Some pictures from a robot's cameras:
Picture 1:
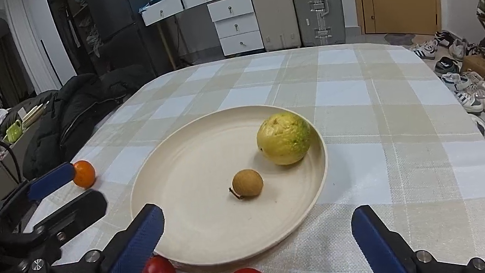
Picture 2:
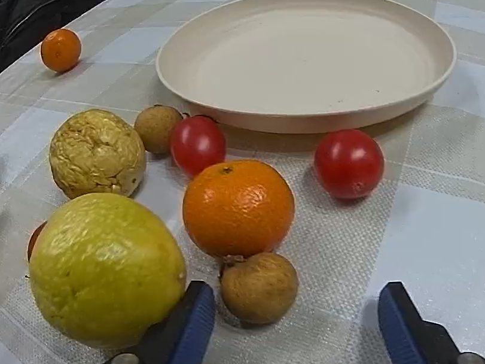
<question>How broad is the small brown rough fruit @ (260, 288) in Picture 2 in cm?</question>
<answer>2.6</answer>
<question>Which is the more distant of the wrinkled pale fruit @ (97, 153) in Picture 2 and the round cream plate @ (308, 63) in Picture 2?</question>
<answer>round cream plate</answer>
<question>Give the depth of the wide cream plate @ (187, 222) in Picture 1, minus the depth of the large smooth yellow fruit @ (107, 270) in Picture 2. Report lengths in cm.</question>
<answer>11.1</answer>
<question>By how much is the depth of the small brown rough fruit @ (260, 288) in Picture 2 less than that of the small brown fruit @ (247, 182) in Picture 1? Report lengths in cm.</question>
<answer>7.6</answer>
